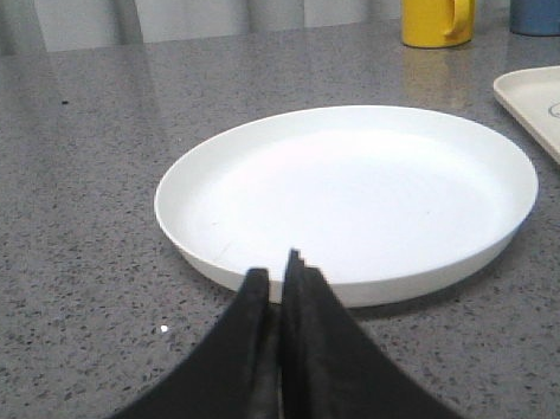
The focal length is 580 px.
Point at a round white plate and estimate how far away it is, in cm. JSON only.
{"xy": [346, 195], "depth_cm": 30.8}
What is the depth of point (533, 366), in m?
0.191
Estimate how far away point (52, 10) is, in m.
0.677
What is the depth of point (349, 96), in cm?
45.8
